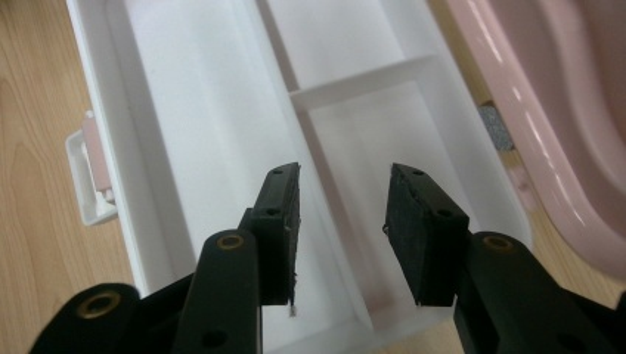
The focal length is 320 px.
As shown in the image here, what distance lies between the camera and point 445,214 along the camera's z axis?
7.7cm

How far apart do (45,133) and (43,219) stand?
0.070 metres

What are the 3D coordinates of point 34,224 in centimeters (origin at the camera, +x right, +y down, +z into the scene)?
(-21.3, 3.7, 24.4)

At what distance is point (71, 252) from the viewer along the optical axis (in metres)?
0.242

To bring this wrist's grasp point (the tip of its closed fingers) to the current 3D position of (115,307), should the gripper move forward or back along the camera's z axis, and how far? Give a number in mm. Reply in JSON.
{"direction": "back", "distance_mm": 57}

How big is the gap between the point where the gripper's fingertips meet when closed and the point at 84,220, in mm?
124

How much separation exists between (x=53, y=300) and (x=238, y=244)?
0.251 metres

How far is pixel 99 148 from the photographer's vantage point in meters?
0.137

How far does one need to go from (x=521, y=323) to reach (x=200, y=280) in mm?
54

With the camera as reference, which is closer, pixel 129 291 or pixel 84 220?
pixel 129 291

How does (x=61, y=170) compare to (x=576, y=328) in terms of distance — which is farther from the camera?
(x=61, y=170)

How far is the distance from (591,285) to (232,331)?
335mm

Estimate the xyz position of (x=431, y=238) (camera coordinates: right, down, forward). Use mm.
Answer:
(28, 14, 74)

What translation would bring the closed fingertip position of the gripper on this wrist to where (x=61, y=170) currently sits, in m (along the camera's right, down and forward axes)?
(-0.209, -0.012, 0.142)

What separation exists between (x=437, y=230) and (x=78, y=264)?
0.887 ft

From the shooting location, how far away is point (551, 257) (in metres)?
0.269

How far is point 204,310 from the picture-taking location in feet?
0.173

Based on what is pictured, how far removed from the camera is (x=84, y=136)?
0.138m

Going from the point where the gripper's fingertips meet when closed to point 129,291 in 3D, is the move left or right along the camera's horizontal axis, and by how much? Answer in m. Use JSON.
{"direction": "left", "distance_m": 0.043}

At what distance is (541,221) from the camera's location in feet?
0.896

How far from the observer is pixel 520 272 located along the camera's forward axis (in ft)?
0.202

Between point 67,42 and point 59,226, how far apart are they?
0.159m

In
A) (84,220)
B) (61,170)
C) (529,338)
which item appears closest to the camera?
(529,338)

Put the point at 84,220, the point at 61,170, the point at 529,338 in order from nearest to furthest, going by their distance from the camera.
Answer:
the point at 529,338, the point at 84,220, the point at 61,170

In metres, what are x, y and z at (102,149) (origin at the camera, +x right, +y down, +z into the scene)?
(-0.090, -0.012, 0.137)

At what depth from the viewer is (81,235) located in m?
0.245

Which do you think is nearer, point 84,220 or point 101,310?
point 101,310
